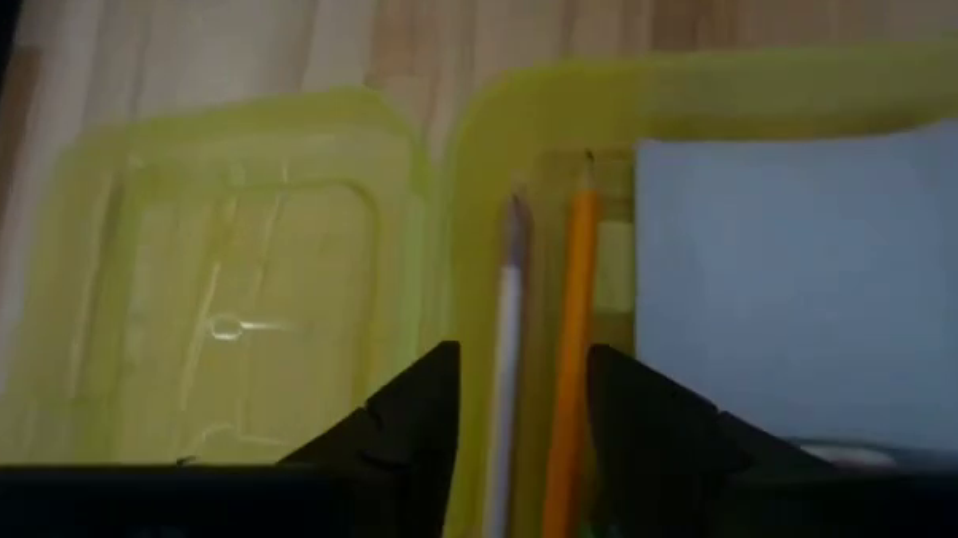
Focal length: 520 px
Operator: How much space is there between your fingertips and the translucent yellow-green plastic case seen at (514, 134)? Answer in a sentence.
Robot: Distance is 7.9 centimetres.
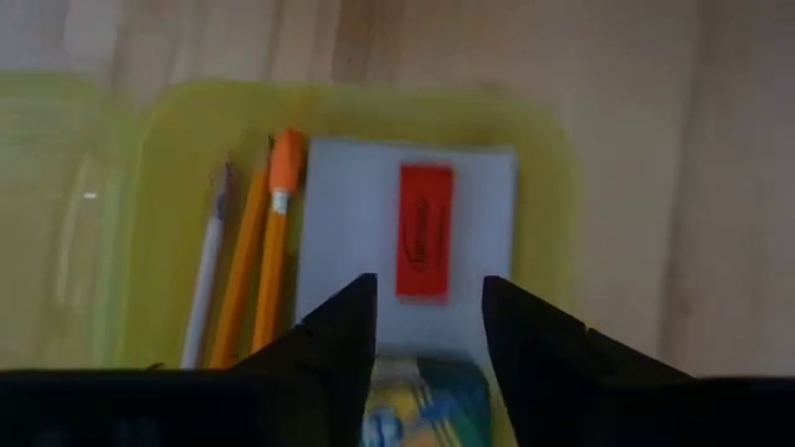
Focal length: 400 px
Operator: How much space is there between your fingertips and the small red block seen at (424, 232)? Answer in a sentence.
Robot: Distance is 3.8 centimetres.
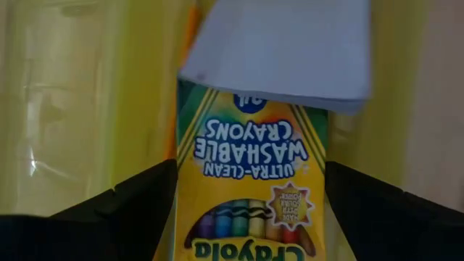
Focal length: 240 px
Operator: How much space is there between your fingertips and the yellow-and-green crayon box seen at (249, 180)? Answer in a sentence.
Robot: Distance is 0.6 centimetres.
